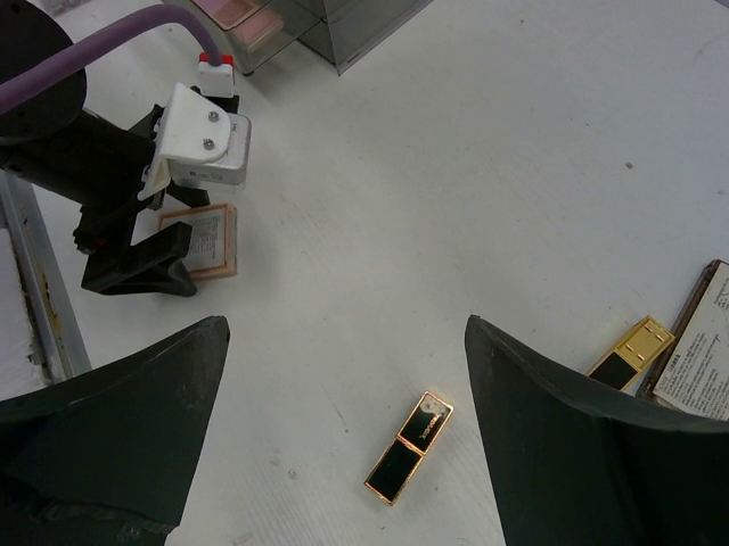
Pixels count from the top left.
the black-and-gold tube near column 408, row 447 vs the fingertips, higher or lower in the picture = Lower.
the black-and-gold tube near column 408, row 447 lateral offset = 3.5cm to the right.
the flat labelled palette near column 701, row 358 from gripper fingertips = 29.1cm.
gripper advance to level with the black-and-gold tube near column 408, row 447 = 1.8cm.
